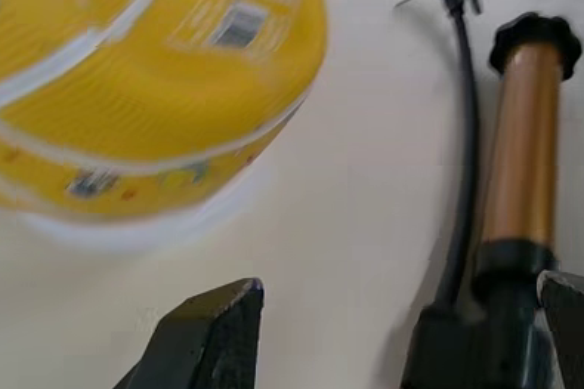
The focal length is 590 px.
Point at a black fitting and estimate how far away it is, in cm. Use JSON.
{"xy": [530, 28], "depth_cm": 28.0}
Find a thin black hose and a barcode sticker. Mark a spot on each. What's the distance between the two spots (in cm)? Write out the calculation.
Thin black hose: at (447, 292), depth ≈ 21.0 cm
Barcode sticker: at (240, 25), depth ≈ 18.0 cm
Offset in the image plane ≈ 10.9 cm
Depth offset = 21.0 - 18.0 = 3.0 cm
Distance = sqrt(offset in the image plane^2 + depth offset^2) = sqrt(10.9^2 + 3.0^2) = 11.3 cm
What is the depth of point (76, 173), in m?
0.164
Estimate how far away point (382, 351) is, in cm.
19.7
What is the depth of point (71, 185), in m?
0.168
